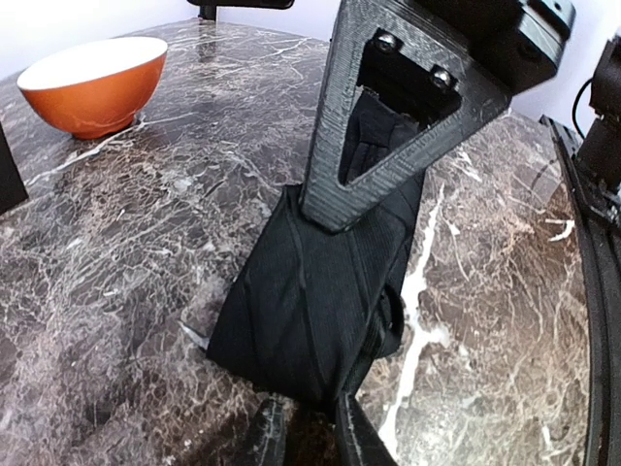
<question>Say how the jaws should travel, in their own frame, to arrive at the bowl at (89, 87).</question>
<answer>132 mm to the left; 103 mm up; 118 mm forward</answer>
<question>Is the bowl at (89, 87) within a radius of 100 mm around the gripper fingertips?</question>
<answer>No</answer>
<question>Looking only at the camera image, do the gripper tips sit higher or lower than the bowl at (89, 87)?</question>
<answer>Lower</answer>
